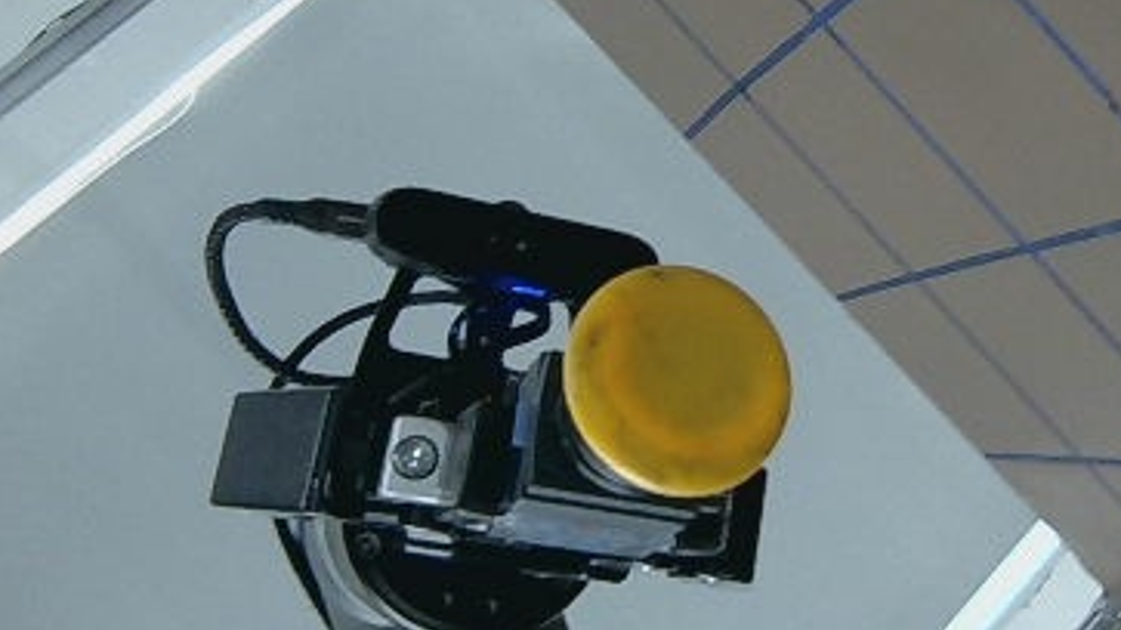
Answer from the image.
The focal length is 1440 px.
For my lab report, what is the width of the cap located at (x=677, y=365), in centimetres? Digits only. 4.7
